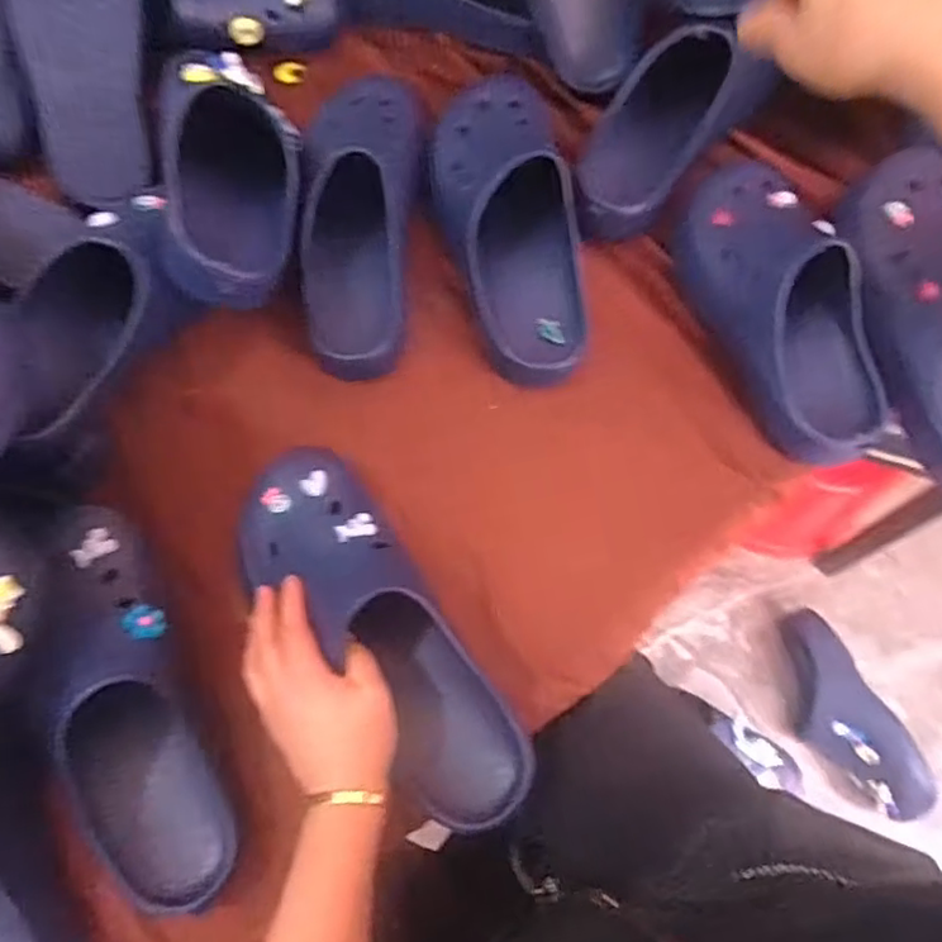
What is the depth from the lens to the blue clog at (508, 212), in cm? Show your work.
Edge pixels: (464, 89), (568, 373)
Actual size across the view ≈ 26.4 cm
Size in pixels = √((568 - 464)² + (373 - 89)²) = 302 px
Focal length ≈ 750 px
Depth = focal length · actual size / size in pixels = 750 · 26.4 / 302 = 65.6 cm
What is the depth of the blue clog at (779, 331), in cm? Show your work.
Edge pixels: (709, 175), (868, 449)
Actual size across the view ≈ 26.3 cm
Size in pixels = √((868 - 709)² + (449 - 175)²) = 317 px
Depth = focal length · actual size / size in pixels = 750 · 26.3 / 317 = 62.2 cm
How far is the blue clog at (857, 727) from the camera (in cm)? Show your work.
Edge pixels: (779, 620), (924, 815)
Actual size across the view ≈ 35.0 cm
Size in pixels = √((924 - 779)² + (815 - 620)²) = 243 px
Depth = focal length · actual size / size in pixels = 750 · 35.0 / 243 = 108.0 cm
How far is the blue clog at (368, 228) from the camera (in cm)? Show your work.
Edge pixels: (368, 77), (348, 378)
Actual size across the view ≈ 26.4 cm
Size in pixels = √((368 - 348)² + (378 - 77)²) = 302 px
Depth = focal length · actual size / size in pixels = 750 · 26.4 / 302 = 65.6 cm
